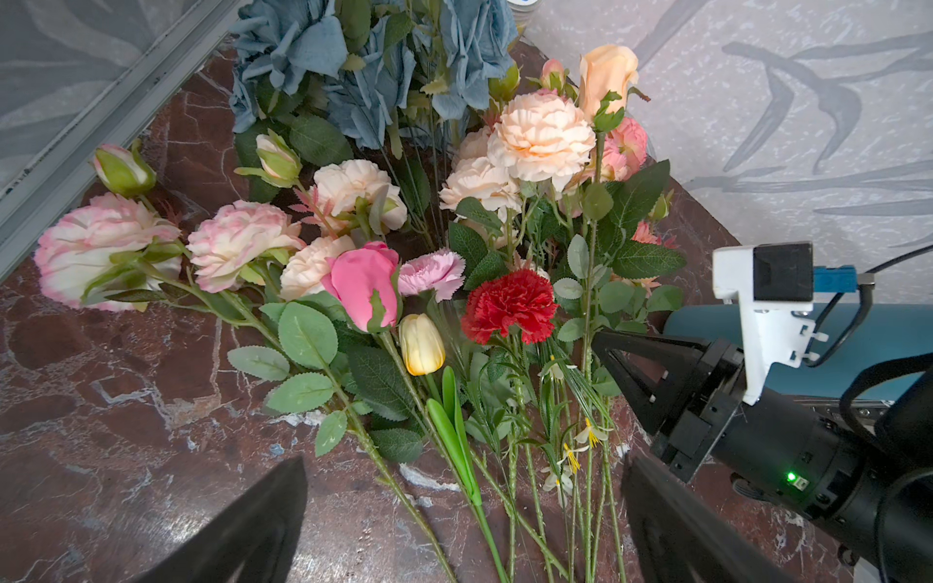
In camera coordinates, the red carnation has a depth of 23.2cm.
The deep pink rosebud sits 15.3cm from the gripper's fingertips.
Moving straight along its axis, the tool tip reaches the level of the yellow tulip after 13.3cm.
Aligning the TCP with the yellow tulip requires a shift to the left.
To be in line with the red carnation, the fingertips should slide 3.3cm right.
